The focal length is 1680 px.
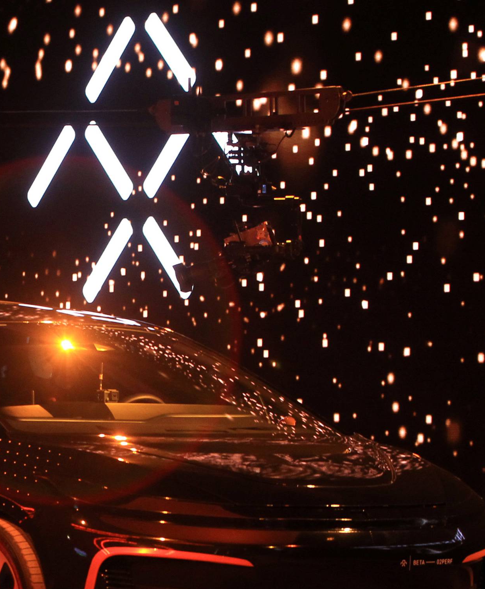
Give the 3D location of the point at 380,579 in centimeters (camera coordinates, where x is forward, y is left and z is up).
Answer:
(563, -47, -96)

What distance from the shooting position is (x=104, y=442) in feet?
19.2

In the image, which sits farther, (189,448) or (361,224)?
(361,224)

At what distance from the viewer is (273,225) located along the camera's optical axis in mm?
13183

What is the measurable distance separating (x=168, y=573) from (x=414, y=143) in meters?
8.05

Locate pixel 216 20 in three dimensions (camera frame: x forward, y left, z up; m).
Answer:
(14.63, 0.22, 2.38)

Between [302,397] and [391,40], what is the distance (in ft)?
9.76

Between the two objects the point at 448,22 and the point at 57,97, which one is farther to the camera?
the point at 57,97

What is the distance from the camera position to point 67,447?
572 cm

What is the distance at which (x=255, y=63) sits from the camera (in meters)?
14.3

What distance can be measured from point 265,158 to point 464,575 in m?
7.66

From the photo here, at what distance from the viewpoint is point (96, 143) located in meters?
15.7

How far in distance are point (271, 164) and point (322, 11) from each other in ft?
4.38

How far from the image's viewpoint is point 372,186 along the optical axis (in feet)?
43.6

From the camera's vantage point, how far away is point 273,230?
13.2 m

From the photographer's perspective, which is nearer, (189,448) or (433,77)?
(189,448)

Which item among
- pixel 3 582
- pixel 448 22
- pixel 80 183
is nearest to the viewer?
pixel 3 582

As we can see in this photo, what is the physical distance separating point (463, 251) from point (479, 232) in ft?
0.66

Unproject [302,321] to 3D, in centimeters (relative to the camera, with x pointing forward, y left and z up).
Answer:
(1378, -50, -22)

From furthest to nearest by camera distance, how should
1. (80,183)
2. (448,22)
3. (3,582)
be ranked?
1. (80,183)
2. (448,22)
3. (3,582)

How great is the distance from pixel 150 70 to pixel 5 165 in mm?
2142

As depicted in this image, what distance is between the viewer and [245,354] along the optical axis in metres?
14.2

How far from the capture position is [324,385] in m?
13.6
